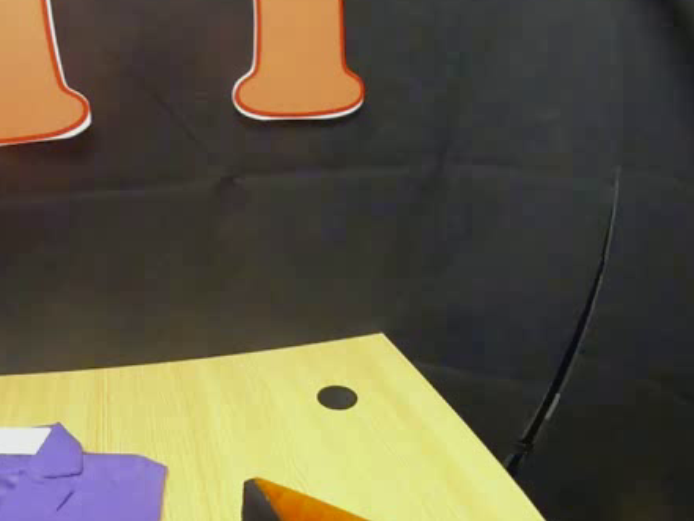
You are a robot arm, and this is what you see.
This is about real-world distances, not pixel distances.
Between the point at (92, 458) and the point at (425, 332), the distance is 0.580 metres.
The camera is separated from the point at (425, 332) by 0.866 metres.
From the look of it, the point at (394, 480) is 0.513 metres from the camera.
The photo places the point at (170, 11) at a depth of 0.435 metres.
